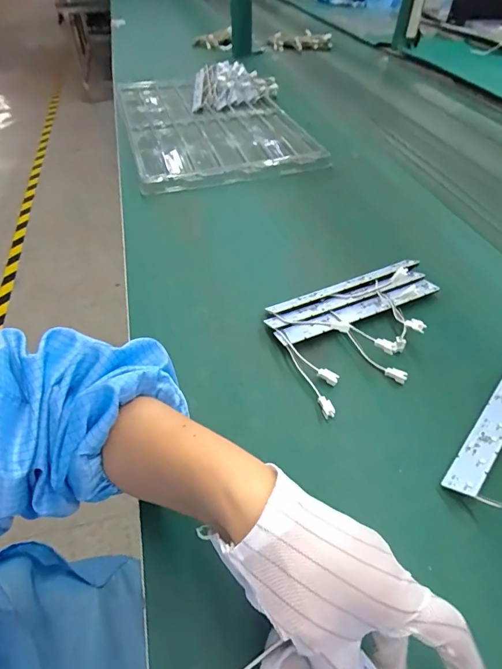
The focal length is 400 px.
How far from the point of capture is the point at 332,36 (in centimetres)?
126.2

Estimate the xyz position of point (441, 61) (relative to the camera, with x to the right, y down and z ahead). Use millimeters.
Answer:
(595, -853, 1256)

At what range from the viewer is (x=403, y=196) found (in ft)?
1.931

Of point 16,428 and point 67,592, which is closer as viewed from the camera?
point 16,428

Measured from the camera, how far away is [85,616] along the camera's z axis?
389 millimetres

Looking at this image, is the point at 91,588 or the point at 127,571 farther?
the point at 127,571

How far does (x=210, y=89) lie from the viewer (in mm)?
848

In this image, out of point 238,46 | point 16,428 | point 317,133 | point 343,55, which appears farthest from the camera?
point 343,55

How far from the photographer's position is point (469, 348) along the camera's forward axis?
398 mm

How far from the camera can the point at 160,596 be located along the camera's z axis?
0.264m

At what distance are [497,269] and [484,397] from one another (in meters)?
0.197

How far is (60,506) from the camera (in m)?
0.273

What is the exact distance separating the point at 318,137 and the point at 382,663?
736 millimetres

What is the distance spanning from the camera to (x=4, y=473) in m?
0.242

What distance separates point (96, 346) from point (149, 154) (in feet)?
1.797

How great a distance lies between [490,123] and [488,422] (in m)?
0.771

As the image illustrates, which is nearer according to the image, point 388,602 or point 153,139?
point 388,602

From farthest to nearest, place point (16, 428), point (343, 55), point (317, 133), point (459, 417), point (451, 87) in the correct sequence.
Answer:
point (343, 55)
point (451, 87)
point (317, 133)
point (459, 417)
point (16, 428)

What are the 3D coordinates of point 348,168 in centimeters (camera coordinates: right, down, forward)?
(15.8, -26.9, 65.0)

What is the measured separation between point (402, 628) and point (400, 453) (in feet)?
0.499

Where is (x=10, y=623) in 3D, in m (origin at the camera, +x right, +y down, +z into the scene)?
(-0.203, 0.244, 0.340)

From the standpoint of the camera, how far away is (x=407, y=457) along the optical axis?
0.326 meters

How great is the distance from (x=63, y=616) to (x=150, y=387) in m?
0.287
